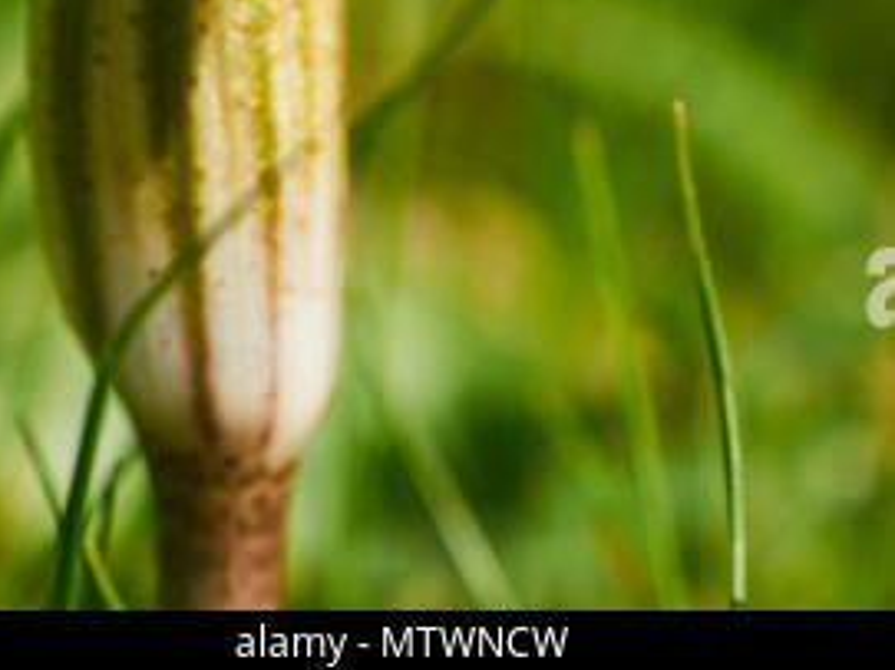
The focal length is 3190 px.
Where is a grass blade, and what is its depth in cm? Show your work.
Pixel: (715, 358)
Opposite edges: (681, 107), (741, 608)
Span in the image = sqrt((741 - 681)^2 + (608 - 107)^2) = 505 px
Physical span ≈ 1.6 cm
Distance from the camera = focal length * physical span / span in the image = 3190 * 1.6 / 505 = 10.1 cm
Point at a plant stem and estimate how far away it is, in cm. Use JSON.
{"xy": [219, 533], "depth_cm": 11.1}
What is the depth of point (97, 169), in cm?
10.5
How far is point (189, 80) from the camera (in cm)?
10.5
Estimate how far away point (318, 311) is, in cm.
11.0
